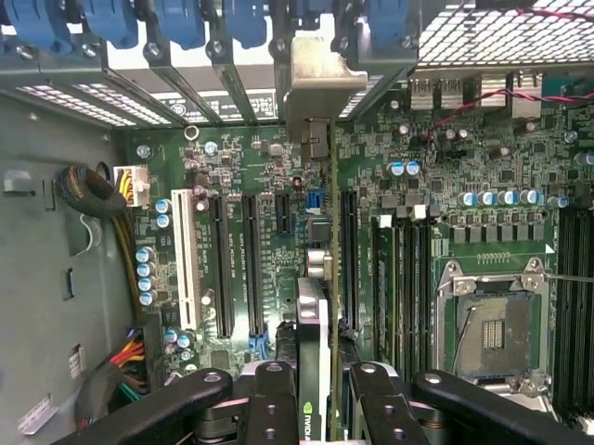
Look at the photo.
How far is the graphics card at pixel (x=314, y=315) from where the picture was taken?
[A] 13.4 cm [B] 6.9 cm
A

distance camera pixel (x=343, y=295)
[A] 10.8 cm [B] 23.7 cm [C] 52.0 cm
B

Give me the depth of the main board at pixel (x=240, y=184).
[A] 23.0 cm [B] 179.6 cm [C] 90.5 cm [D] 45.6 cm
A

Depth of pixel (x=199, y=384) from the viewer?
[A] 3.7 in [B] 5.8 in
A

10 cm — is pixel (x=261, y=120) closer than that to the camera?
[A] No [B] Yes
A

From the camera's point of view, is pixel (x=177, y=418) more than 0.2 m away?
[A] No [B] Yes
A

